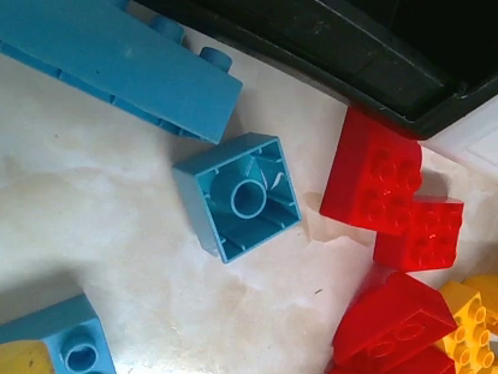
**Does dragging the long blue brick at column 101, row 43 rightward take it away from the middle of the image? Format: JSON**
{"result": "no"}

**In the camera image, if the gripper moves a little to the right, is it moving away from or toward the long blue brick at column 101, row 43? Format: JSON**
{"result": "away from"}

